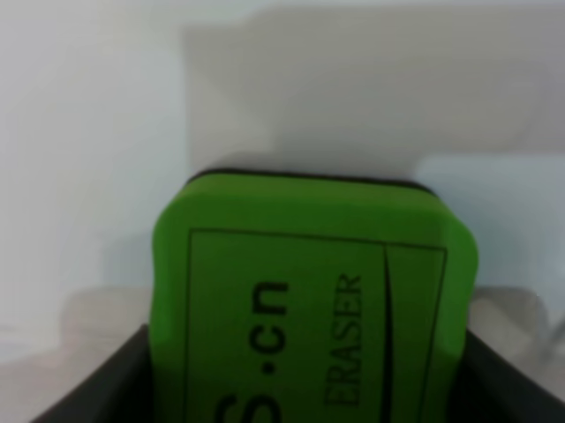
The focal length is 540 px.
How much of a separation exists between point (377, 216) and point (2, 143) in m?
0.083

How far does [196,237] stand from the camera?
9.2 centimetres

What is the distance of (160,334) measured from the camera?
96 mm

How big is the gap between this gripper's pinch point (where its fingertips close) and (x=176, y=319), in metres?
0.035

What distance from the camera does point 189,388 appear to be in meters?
0.097

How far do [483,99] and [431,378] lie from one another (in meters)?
0.056

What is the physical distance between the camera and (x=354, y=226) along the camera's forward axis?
0.298 ft

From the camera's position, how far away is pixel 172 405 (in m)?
0.098

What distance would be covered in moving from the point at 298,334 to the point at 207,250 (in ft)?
0.071

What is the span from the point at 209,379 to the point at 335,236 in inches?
1.35

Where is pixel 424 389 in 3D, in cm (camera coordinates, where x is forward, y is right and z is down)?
(9.7, 2.5, 3.2)

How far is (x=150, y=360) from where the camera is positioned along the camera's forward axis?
0.315 feet

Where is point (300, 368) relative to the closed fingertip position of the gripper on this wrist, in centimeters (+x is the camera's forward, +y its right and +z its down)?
(-2.4, 0.0, -0.2)

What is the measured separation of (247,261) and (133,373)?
26 mm

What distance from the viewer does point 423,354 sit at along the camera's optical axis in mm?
95

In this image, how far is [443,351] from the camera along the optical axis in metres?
0.095

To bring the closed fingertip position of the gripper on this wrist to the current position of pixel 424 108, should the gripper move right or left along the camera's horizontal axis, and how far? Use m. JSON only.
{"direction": "right", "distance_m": 0.026}

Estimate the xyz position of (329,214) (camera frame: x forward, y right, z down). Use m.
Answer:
(0.091, 0.008, 0.000)

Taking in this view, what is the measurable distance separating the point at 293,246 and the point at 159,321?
2.7 cm

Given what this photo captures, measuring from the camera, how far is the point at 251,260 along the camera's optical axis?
92 millimetres

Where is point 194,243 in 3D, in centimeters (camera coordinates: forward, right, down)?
(9.2, -1.5, 0.5)
